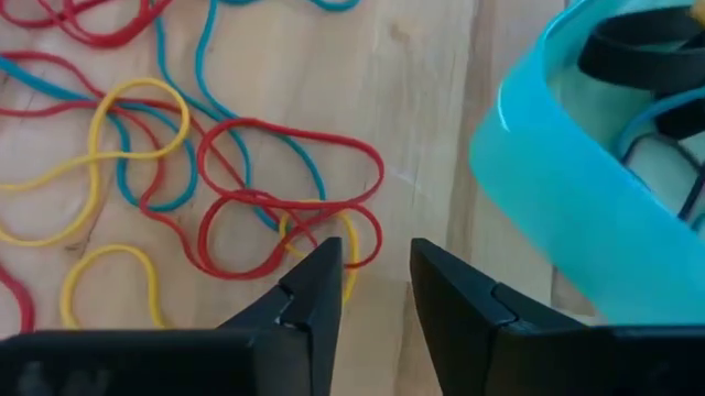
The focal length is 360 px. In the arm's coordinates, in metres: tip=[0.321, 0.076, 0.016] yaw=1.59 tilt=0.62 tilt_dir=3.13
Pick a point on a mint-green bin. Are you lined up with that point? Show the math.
Mint-green bin: pixel (628, 252)
Spot straight below the gripper: (377, 262)
Error right in the picture ≈ 0.068 m
Error up in the picture ≈ 0.000 m
Picture right, in the arm's axes = (cos(yaw), sin(yaw)) = (cos(1.59), sin(1.59)) = (-0.019, 1.000)
Picture up, in the arm's axes = (-sin(yaw), cos(yaw)) = (-1.000, -0.019)
Move = error right * picture right + error up * picture up = 0.068 * (-0.019, 1.000) + 0.000 * (-1.000, -0.019) = (-0.001, 0.068) m
Target = tip + move = (0.321, 0.076) + (-0.001, 0.068) = (0.320, 0.144) m
Distance to move = sqrt((-0.001)^2 + 0.068^2) = 0.068 m
Lined up (within 0.02 m)? 0.068 >= 0.02, so no
